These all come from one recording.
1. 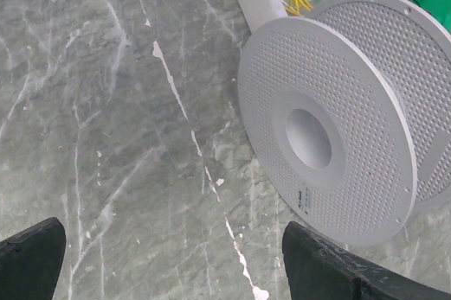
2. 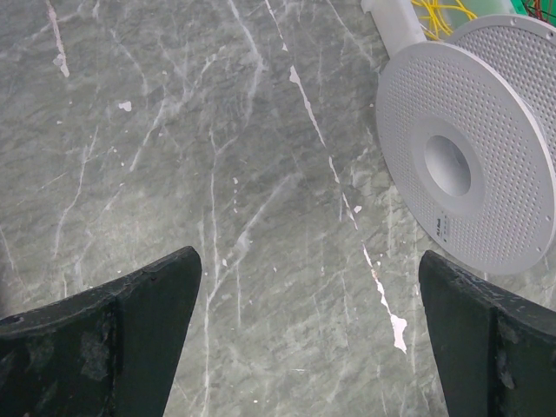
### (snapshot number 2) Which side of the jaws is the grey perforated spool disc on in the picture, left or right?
right

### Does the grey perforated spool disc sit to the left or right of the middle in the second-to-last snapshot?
right

